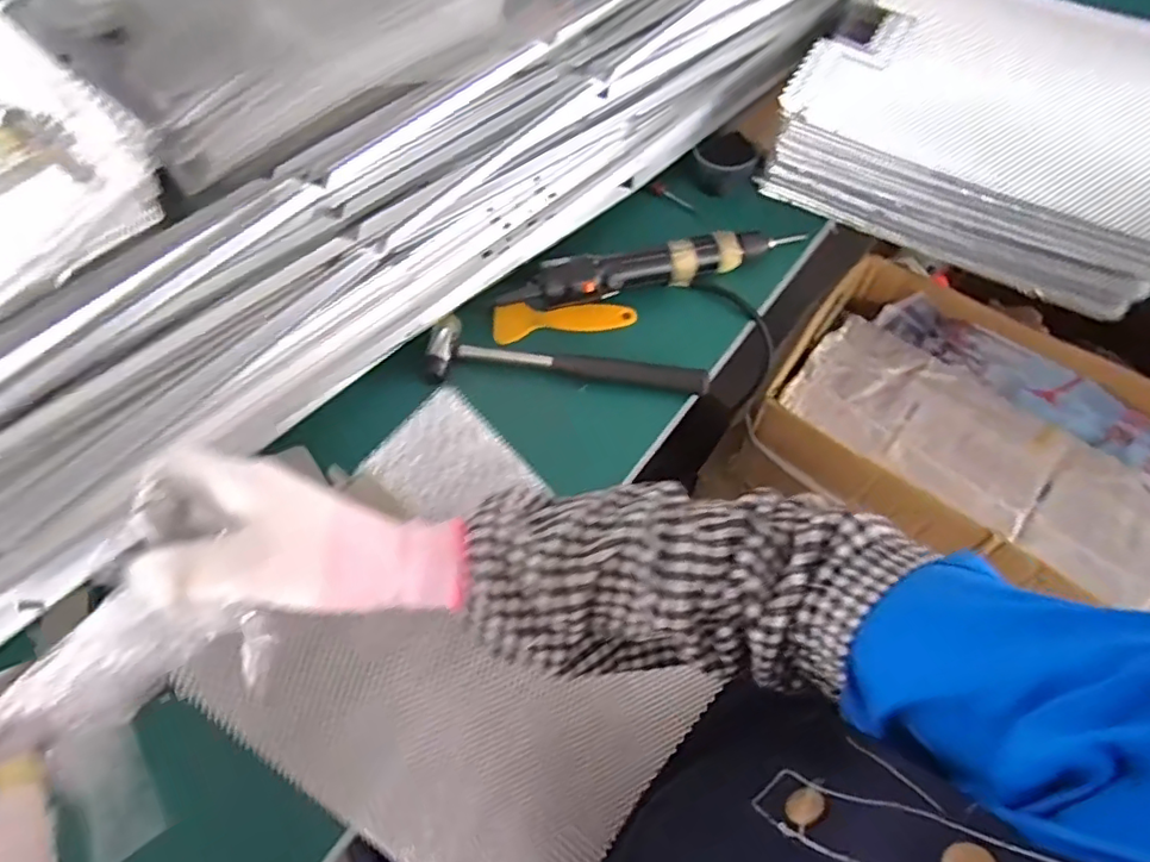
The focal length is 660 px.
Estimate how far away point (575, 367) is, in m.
0.57
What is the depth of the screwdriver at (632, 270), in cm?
60.1
